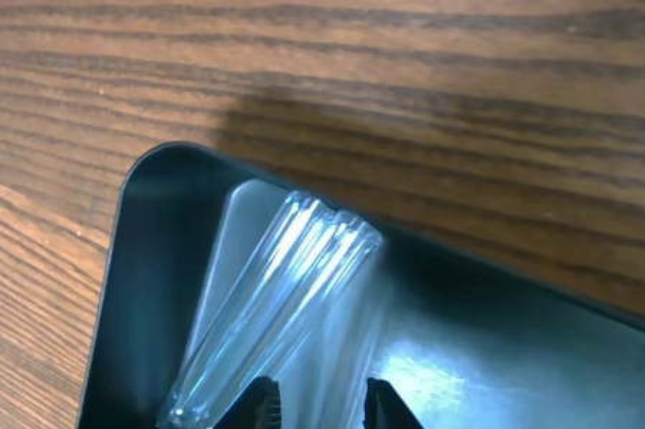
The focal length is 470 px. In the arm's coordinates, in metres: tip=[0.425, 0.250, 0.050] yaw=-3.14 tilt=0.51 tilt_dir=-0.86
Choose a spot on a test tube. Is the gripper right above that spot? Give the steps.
Test tube: pixel (336, 360)
Where the gripper would land: (385, 335)
Gap right in the picture ~ -0.016 m
Gap up in the picture ~ -0.011 m
Picture right, in the arm's axes = (cos(yaw), sin(yaw)) = (cos(-3.14), sin(-3.14)) = (-1.000, -0.002)
Picture up, in the arm's axes = (-sin(yaw), cos(yaw)) = (0.002, -1.000)
Move = gap right * picture right + gap up * picture up = -0.016 * (-1.000, -0.002) + (-0.011) * (0.002, -1.000) = (0.016, 0.011) m
New position = tip + move = (0.425, 0.250) + (0.016, 0.011) = (0.441, 0.261) m
Distance to move = sqrt(0.016**2 + 0.011**2) = 0.019 m
Lined up (within 0.02 m)? 0.019 < 0.02, so yes
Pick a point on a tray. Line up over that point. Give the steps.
Tray: pixel (114, 360)
Where the gripper would land: (385, 335)
Gap right in the picture ~ -0.084 m
Gap up in the picture ~ -0.011 m
Picture right, in the arm's axes = (cos(yaw), sin(yaw)) = (cos(-3.14), sin(-3.14)) = (-1.000, -0.002)
Picture up, in the arm's axes = (-sin(yaw), cos(yaw)) = (0.002, -1.000)
Move = gap right * picture right + gap up * picture up = -0.084 * (-1.000, -0.002) + (-0.011) * (0.002, -1.000) = (0.084, 0.011) m
New position = tip + move = (0.425, 0.250) + (0.084, 0.011) = (0.509, 0.261) m
Distance to move = sqrt(0.084**2 + 0.011**2) = 0.085 m
Lined up already (within 0.02 m)? 0.085 >= 0.02, so no
